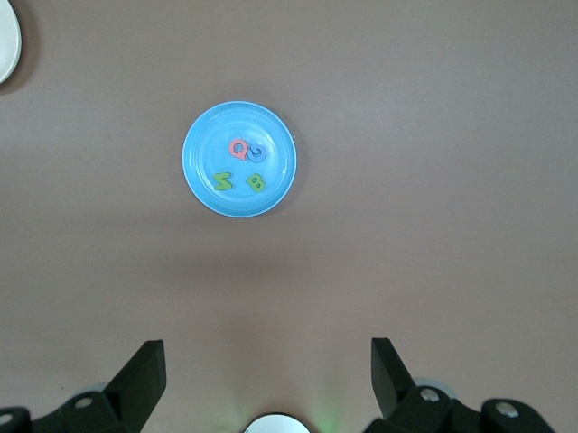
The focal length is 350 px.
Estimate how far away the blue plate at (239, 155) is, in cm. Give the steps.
Actual size: about 19.8 cm
Edges: (239, 101), (239, 216)
Apparent size = 216 - 101 = 115 px
Distance from the camera = focal length * actual size / apparent size = 350 * 19.8 / 115 = 60.3 cm
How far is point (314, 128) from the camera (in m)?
0.61
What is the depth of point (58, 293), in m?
0.69
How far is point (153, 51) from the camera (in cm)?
60.0
